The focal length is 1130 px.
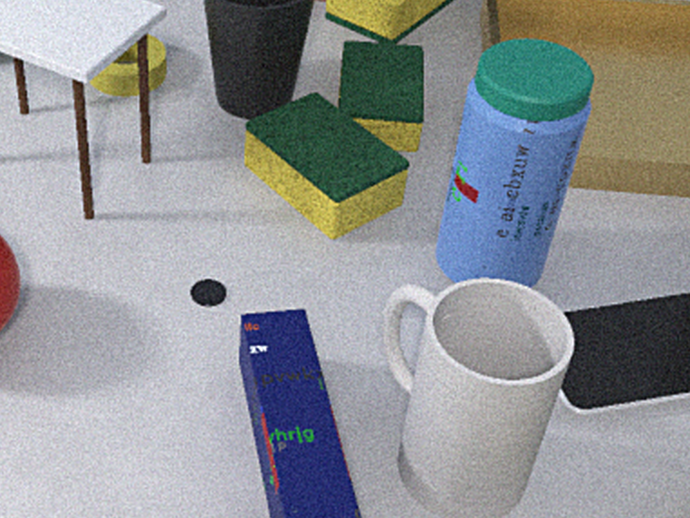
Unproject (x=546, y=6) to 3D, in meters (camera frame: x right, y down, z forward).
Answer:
(0.159, -0.202, 0.931)

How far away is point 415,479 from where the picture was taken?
0.59 meters

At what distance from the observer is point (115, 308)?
67.5 cm

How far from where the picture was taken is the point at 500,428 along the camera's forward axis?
0.54 m

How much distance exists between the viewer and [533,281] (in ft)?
2.33

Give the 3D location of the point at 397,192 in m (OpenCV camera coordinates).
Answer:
(0.034, -0.043, 0.752)

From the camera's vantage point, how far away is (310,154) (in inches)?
29.04

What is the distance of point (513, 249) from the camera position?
2.228ft

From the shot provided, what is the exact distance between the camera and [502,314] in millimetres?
577

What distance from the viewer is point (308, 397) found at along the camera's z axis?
587 mm

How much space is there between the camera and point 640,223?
2.545ft

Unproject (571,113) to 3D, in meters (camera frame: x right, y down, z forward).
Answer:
(0.119, -0.078, 0.621)
